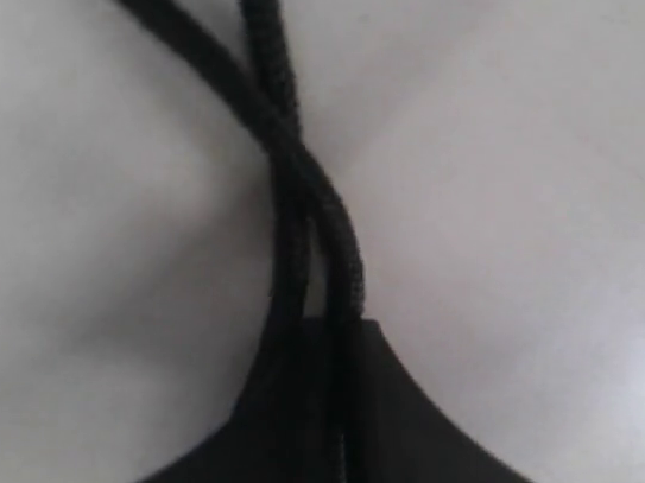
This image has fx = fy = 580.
Looking through the camera, the surface at [198, 307] is about 10.8 centimeters away.
Looking through the camera, the surface at [80, 287] is about 10.1 centimeters away.
Looking through the camera, the surface at [308, 370] is about 9.4 centimeters away.
Looking through the camera, the surface at [119, 395] is about 11.1 centimeters away.
Looking through the camera, the surface at [493, 367] is about 13.0 centimeters away.
Looking through the camera, the surface at [539, 294] is about 12.5 centimeters away.
The surface at [141, 280] is at a depth of 10.3 centimeters.
